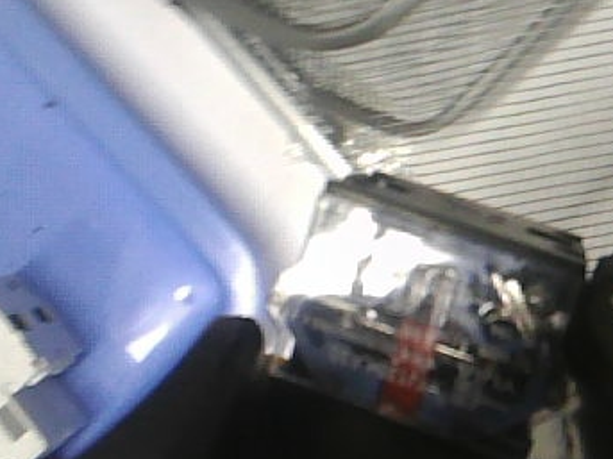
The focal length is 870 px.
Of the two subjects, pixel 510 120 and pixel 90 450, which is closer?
pixel 90 450

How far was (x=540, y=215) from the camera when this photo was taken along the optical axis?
0.341 metres

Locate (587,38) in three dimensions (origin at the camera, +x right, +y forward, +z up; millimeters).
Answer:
(110, 333, 75)

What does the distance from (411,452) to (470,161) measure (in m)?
0.250

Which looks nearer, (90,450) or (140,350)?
(90,450)

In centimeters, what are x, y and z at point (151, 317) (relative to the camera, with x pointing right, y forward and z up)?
(-6.1, 36.3, -3.4)

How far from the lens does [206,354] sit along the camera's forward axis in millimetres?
110

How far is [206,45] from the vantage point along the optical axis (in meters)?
0.360

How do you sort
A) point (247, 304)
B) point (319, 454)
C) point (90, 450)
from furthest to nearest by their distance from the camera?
point (247, 304)
point (319, 454)
point (90, 450)

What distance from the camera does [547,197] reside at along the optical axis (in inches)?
13.40

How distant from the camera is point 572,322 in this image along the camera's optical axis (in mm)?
108

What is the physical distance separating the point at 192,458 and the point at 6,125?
308 millimetres

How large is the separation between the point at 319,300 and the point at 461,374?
0.020m

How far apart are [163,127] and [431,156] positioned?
0.109 metres

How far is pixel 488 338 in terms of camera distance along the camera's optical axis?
106 mm

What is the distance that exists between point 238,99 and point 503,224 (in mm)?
258

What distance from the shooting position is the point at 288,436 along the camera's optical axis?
11.1 centimetres

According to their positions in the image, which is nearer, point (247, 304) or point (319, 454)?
point (319, 454)

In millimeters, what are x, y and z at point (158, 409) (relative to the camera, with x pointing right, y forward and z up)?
(-15, 96, -19)

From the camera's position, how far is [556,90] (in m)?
0.337

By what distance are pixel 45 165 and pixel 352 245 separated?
27.9cm

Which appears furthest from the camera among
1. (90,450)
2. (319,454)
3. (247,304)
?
(247,304)

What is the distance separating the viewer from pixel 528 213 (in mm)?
342
